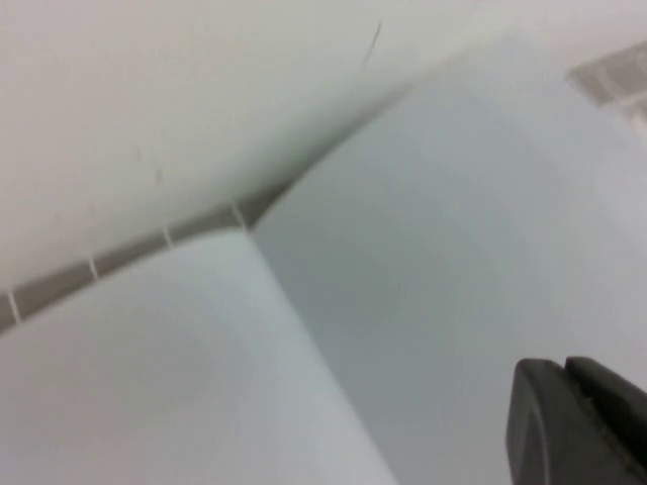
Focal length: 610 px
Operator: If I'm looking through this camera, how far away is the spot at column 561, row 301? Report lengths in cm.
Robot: Approximately 37.2 cm.
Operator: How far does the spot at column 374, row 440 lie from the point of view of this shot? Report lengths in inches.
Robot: Approximately 14.0 in.
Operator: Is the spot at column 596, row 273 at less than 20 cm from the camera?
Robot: No.
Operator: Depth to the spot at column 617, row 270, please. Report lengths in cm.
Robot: Approximately 38.3 cm.
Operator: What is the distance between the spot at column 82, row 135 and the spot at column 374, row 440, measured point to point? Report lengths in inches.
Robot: Approximately 9.3 in.
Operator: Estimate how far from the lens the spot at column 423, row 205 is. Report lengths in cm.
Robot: Approximately 41.4 cm.
